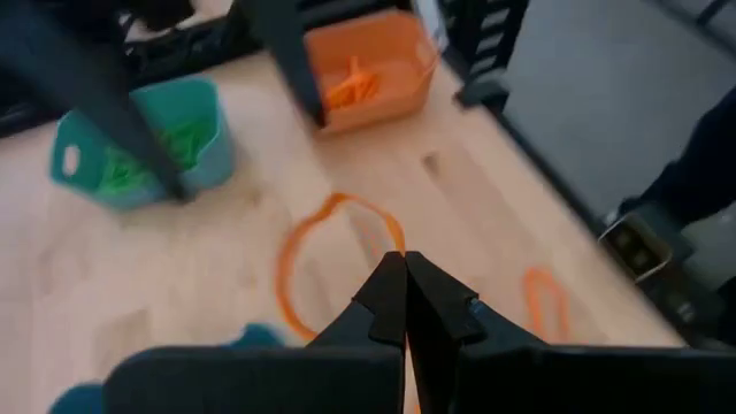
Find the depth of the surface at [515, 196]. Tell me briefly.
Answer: About 34.8cm from the camera.
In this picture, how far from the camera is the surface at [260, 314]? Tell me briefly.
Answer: It's 30.8cm away.
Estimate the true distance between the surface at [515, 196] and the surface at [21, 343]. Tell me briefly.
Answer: They're about 44.7cm apart.
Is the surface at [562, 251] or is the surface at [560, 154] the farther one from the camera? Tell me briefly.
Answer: I think the surface at [560, 154].
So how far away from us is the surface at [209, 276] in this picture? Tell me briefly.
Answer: I'd estimate 32.8cm.
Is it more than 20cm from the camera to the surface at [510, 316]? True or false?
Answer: true
